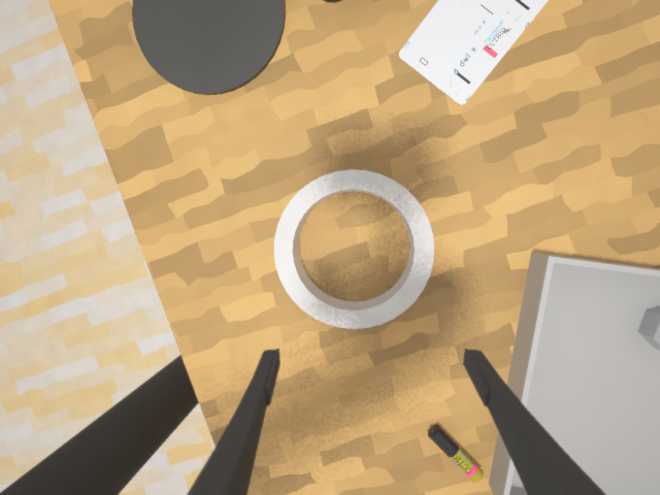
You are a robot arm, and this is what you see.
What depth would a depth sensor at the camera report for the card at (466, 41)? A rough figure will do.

Around 0.24 m.

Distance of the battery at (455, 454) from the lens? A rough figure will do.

Around 0.25 m.

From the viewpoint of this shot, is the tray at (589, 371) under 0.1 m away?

No.

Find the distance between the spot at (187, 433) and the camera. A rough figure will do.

Around 1.32 m.

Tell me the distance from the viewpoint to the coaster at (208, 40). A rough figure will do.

Around 0.25 m.

